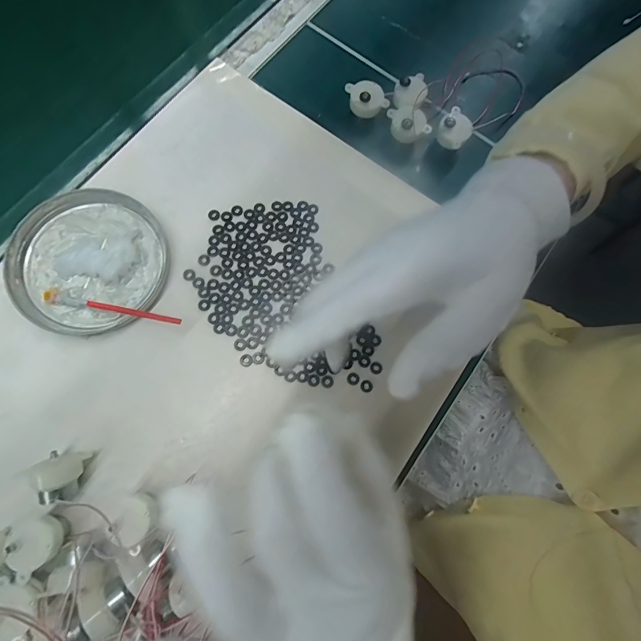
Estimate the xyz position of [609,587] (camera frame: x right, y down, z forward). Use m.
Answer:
(0.152, 0.140, 0.181)

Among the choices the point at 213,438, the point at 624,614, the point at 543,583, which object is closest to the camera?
the point at 624,614

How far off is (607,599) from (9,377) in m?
0.432

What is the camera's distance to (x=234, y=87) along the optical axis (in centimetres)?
35.2

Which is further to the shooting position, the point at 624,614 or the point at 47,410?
the point at 47,410

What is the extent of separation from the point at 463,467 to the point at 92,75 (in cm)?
102.9

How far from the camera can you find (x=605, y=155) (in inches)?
7.79

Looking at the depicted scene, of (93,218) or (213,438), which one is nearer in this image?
(213,438)

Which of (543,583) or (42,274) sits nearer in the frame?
(543,583)

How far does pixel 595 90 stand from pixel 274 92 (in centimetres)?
27.9

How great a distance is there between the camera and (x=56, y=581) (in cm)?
23.2

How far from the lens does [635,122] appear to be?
0.201 m

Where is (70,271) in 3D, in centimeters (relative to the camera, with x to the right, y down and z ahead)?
(-22.0, -4.3, 30.3)

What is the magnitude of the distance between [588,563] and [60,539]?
0.339 meters

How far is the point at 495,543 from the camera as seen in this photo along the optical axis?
0.241 meters

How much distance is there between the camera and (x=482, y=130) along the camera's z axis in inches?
14.23

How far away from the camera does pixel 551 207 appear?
186 millimetres

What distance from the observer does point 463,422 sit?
0.332 meters

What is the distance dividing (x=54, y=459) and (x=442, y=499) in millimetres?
321

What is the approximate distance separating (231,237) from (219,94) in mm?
155

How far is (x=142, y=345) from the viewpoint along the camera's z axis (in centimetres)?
29.7

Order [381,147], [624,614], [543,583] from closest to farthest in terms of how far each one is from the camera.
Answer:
[624,614], [543,583], [381,147]

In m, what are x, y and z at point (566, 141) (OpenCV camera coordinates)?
(0.139, -0.101, 0.194)
